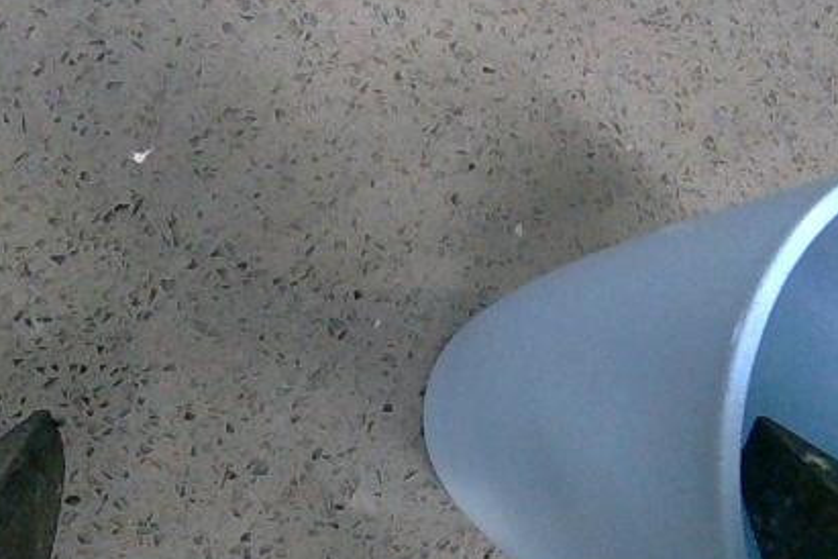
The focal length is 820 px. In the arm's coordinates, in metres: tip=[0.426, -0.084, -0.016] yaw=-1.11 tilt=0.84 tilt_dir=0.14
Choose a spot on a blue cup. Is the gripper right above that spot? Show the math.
Blue cup: pixel (620, 439)
Spot straight below the gripper: (232, 486)
Offset right in the picture ≈ 0.027 m
Offset up in the picture ≈ 0.005 m
Picture right, in the arm's axes = (cos(yaw), sin(yaw)) = (cos(-1.11), sin(-1.11)) = (0.445, -0.896)
Picture up, in the arm's axes = (-sin(yaw), cos(yaw)) = (0.896, 0.445)
Move = offset right * picture right + offset up * picture up = 0.027 * (0.445, -0.896) + 0.005 * (0.896, 0.445) = (0.016, -0.022) m
New position = tip + move = (0.426, -0.084) + (0.016, -0.022) = (0.442, -0.106) m
Distance to move = sqrt(0.016^2 + (-0.022)^2) = 0.027 m
Lined up (within 0.02 m)? 0.027 >= 0.02, so no
